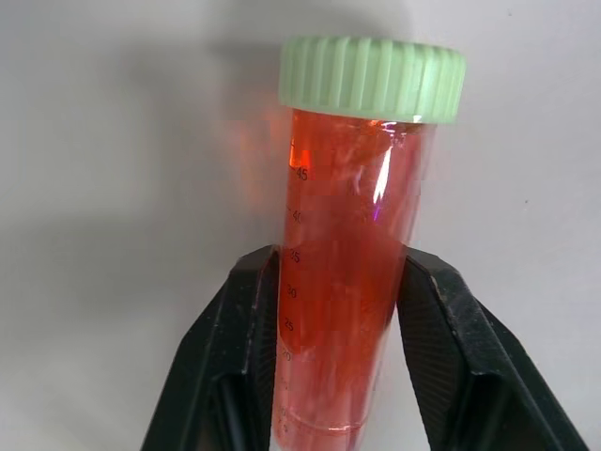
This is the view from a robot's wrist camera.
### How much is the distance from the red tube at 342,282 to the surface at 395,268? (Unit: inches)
0.6

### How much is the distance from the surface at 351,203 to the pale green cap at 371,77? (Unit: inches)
1.0

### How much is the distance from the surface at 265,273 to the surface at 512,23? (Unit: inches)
3.2

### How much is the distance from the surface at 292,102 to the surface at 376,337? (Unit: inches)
2.4

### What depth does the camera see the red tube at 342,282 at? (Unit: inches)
3.3

